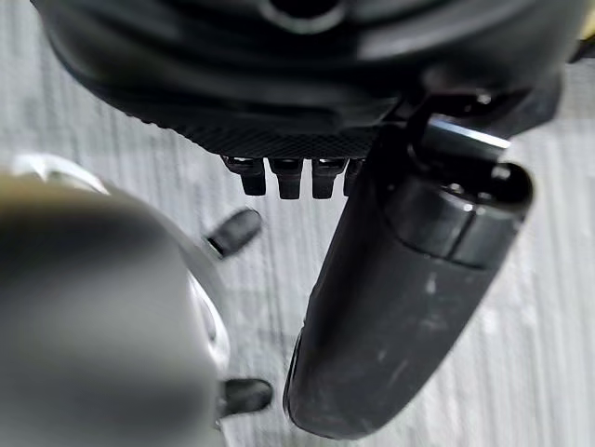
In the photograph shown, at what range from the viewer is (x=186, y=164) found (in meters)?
0.607

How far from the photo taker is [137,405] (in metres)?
0.077

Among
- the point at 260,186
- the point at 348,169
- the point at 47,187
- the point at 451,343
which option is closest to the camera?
the point at 451,343

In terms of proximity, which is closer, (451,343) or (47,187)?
(451,343)

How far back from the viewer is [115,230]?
8.9 centimetres

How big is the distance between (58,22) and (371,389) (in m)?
0.094

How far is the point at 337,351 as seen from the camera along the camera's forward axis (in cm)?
6.9

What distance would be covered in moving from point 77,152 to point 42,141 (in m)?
0.069

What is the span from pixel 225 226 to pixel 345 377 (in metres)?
0.565

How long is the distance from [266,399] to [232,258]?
30.4 cm

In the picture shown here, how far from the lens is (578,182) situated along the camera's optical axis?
0.783m

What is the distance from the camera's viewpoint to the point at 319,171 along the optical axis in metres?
0.128

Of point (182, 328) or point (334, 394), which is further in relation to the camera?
point (182, 328)

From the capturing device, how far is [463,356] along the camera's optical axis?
2.306 feet

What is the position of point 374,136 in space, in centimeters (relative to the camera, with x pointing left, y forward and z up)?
(-1.4, 6.4, 2.2)

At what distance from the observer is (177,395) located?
0.092 meters

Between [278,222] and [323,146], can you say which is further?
[278,222]

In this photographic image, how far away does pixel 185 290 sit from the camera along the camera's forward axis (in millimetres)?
107

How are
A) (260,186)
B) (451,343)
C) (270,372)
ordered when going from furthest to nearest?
(270,372), (260,186), (451,343)

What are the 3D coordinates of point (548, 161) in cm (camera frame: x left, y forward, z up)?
(-63.9, 76.5, 19.7)

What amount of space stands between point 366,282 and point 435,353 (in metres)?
0.023

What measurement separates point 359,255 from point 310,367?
38mm

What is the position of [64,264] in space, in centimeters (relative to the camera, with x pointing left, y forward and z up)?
(6.4, 7.4, -0.8)
